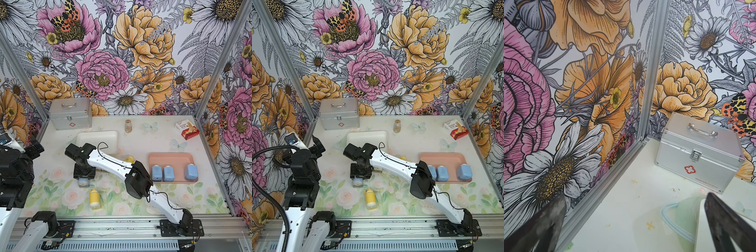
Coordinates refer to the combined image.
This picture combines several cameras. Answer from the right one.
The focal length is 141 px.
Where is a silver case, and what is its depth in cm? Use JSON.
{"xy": [699, 150], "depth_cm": 46.0}
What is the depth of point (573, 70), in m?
0.279
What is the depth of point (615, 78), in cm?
40.6
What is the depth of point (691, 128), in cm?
50.2
